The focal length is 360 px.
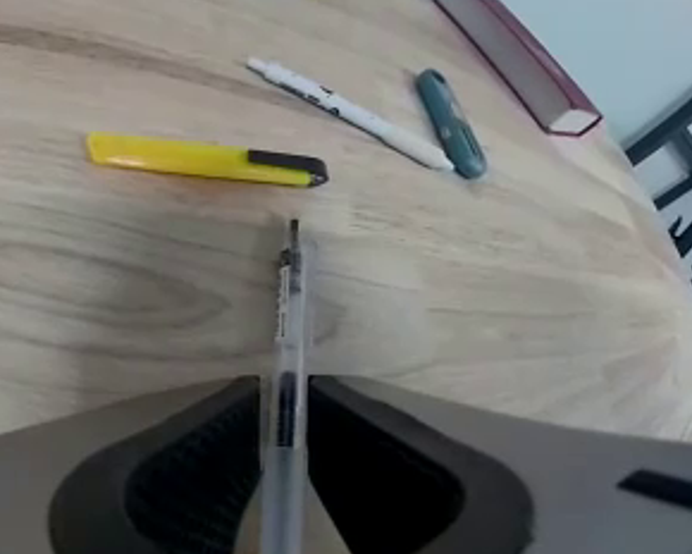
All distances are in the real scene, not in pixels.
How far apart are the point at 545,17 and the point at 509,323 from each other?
3.904 feet

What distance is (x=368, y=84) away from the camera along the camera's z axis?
0.234 m

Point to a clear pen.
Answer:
(285, 426)

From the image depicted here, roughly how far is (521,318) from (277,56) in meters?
0.222

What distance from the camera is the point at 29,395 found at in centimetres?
8.0

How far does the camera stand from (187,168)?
129 millimetres

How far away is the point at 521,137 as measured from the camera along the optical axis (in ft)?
1.158

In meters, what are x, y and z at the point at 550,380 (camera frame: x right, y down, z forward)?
(0.124, 0.066, 0.214)

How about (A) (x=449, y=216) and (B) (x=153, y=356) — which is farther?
(A) (x=449, y=216)

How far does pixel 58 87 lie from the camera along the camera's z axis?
0.359 feet

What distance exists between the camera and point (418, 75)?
0.885 ft

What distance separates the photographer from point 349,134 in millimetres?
198

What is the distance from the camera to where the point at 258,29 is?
0.196m

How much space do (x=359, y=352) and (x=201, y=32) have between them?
0.638 ft

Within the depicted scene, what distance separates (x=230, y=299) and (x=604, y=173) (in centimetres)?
61.7

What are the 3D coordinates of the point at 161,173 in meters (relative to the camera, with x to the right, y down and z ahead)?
(-0.073, -0.040, 0.126)

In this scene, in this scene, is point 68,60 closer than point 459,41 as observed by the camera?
Yes

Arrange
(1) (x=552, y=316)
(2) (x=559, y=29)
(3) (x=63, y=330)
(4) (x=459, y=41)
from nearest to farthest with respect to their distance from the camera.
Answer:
(3) (x=63, y=330) < (1) (x=552, y=316) < (4) (x=459, y=41) < (2) (x=559, y=29)
